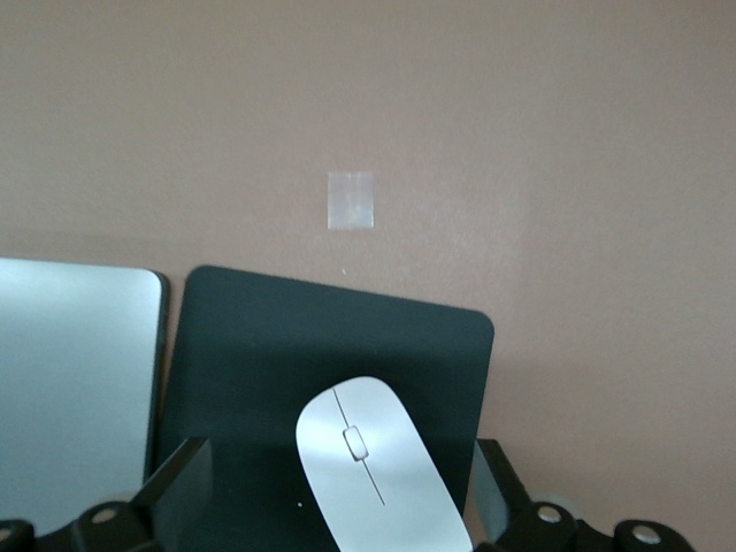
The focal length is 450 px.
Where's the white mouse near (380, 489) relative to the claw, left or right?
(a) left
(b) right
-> b
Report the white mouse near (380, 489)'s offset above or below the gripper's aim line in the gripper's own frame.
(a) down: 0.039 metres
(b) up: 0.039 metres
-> a
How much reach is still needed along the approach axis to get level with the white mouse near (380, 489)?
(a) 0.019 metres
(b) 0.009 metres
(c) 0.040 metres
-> c
